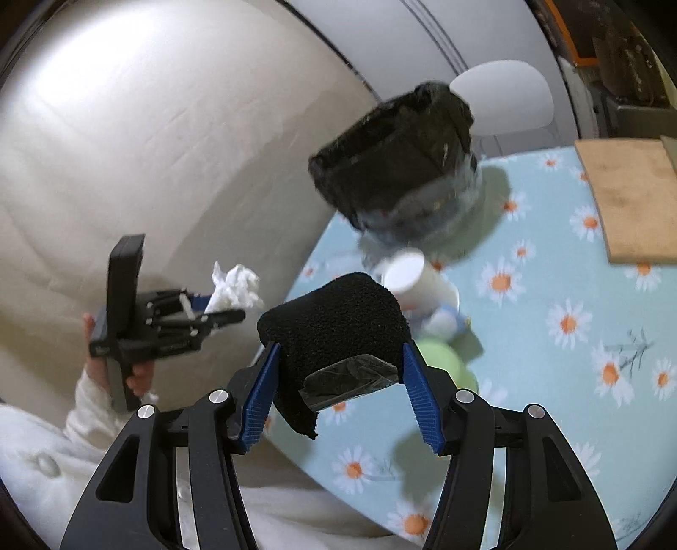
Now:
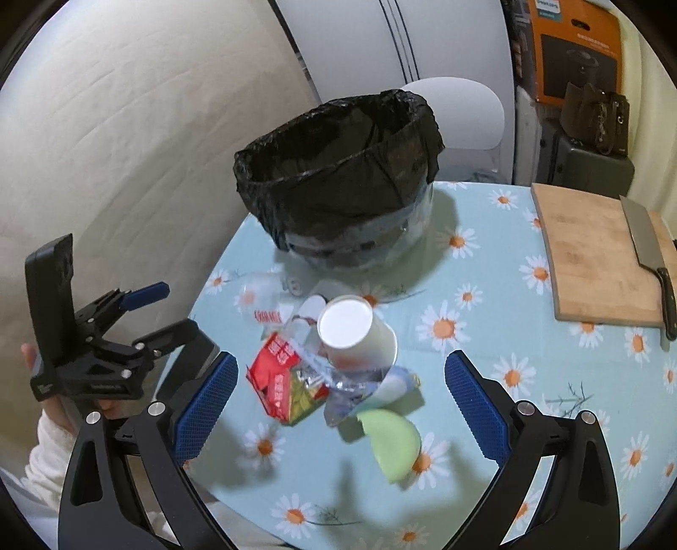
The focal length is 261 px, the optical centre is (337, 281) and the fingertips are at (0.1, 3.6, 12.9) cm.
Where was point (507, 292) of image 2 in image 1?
[559, 243]
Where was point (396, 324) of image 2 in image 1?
[459, 283]
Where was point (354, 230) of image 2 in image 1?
[406, 200]
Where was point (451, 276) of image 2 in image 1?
[507, 236]
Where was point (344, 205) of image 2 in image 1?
[392, 180]
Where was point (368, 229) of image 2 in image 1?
[418, 198]
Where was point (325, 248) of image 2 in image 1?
[390, 221]
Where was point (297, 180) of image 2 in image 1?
[351, 165]
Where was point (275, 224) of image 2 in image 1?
[346, 204]
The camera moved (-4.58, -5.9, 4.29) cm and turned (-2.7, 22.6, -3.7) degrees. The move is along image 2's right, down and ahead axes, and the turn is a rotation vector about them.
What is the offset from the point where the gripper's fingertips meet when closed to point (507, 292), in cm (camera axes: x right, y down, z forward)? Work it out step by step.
Same point in image 1: (559, 243)
Lens distortion: too large to triangulate
Depth ≈ 27.7 cm
Right of the camera ≈ 21.3 cm
Down from the camera ≈ 1.3 cm
From the fingertips = (right, down, depth) − fingertips = (21.3, 1.3, 27.7) − (0.1, 3.6, 12.9) = (21.2, -2.3, 14.8) cm
Would the fingertips close on that exact spot? no
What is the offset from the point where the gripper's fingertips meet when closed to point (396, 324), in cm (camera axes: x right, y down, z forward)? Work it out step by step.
Same point in image 1: (459, 283)
Lens distortion: small
Corrected for the turn = (459, 283) rotated by (2.7, -22.6, 3.7) degrees = (348, 275)
Disparity in y = 275 − 324 = -49 px
Pixels from centre = 275 − 281 = -6 px
Depth = (focal length × move down − pixels from centre × move ahead) ÷ disparity = (261 × (-5.9) − (-6) × 4.29) ÷ (-49) = (-1539.9 − (-25.74)) ÷ (-49) = -1514.16 ÷ (-49) = 30.9 cm
Right of the camera ≈ 7.2 cm
Down from the camera ≈ 5.2 cm
From the fingertips = (right, down, depth) − fingertips = (7.2, 5.2, 30.9) − (0.1, 3.6, 12.9) = (7.1, 1.6, 18.0) cm
Would the fingertips close on that exact spot? no
